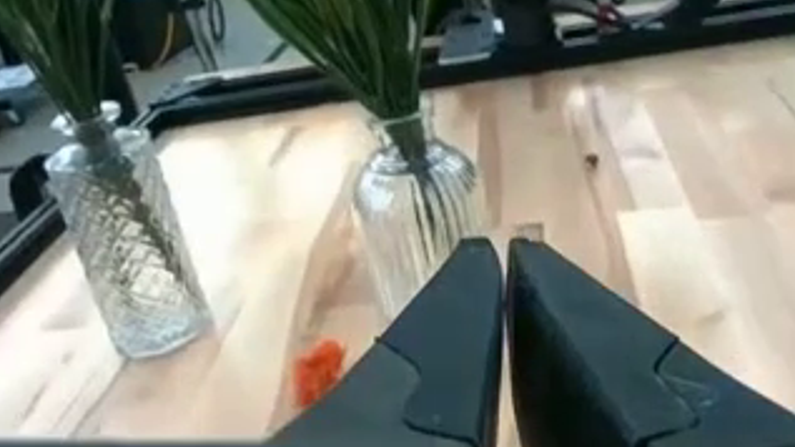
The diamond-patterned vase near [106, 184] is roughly fifty millimetres across.
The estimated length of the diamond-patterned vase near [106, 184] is one hundred thirty-one millimetres.
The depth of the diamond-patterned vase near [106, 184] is four hundred seven millimetres.
